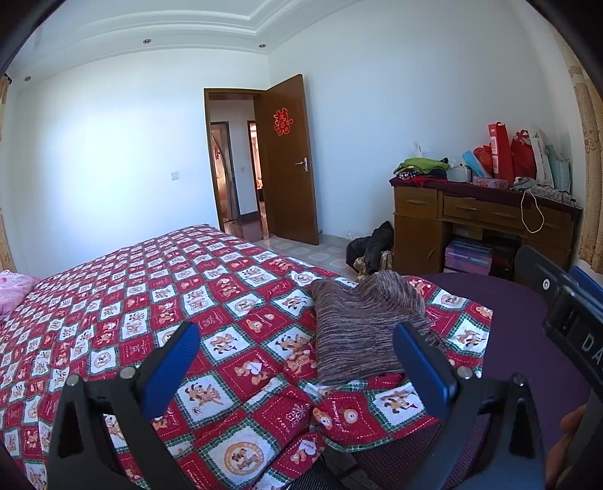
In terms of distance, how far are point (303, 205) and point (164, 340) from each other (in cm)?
235.7

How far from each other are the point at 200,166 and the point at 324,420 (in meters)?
2.67

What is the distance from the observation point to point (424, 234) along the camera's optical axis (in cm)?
118.4

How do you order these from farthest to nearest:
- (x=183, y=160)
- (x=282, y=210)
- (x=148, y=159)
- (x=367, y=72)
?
1. (x=282, y=210)
2. (x=183, y=160)
3. (x=148, y=159)
4. (x=367, y=72)

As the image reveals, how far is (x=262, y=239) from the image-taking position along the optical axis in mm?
3236

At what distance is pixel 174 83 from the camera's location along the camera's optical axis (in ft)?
5.99

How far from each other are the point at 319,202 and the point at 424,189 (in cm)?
151.1

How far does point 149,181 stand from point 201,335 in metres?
2.29

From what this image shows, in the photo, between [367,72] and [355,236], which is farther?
[355,236]

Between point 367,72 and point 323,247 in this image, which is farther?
point 323,247

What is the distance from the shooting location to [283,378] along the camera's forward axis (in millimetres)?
303

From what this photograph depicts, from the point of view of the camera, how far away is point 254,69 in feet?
7.66

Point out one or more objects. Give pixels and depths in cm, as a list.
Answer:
- red patchwork quilt (151,302): 58.1 cm

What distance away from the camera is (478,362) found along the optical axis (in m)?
0.25

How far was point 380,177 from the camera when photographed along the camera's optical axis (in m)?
1.84

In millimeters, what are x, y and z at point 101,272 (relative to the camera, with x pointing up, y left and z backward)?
(-82, 984, -865)

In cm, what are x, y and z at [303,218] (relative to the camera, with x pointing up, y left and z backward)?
(45.0, -10.4, -267.6)

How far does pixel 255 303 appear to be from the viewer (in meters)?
0.54
